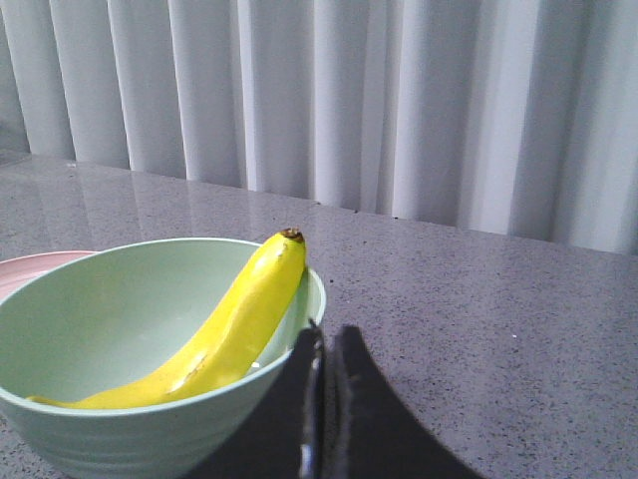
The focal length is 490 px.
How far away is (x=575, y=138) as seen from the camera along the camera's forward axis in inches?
23.90

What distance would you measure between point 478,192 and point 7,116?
1035 mm

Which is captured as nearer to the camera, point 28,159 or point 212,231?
point 212,231

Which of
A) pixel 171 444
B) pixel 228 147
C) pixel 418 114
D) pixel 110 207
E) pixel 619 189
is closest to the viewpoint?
pixel 171 444

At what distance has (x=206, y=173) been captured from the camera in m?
0.874

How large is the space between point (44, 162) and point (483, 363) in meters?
0.997

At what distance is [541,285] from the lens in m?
0.523

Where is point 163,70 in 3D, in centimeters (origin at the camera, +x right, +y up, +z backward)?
(-27.1, 27.1, -83.9)

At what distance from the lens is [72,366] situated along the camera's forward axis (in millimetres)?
326

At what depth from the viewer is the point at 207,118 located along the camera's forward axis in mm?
831

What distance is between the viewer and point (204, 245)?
380 mm

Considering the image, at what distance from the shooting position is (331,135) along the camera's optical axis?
0.724 m

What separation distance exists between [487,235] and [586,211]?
0.396 feet

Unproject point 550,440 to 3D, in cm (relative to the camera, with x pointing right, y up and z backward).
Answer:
(14.9, -13.8, -32.2)

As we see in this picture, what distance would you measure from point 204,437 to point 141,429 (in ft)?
0.101

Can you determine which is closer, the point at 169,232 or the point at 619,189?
the point at 619,189

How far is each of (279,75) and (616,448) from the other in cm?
62.4

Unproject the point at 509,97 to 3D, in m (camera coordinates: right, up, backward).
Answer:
(0.229, 0.161, -0.602)

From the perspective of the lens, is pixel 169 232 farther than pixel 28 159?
No

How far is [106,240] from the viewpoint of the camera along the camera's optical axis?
633 millimetres

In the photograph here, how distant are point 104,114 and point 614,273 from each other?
876 millimetres

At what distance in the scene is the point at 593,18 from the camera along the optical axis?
55.8cm

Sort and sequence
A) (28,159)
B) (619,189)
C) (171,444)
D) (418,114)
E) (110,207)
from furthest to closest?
(28,159)
(110,207)
(418,114)
(619,189)
(171,444)
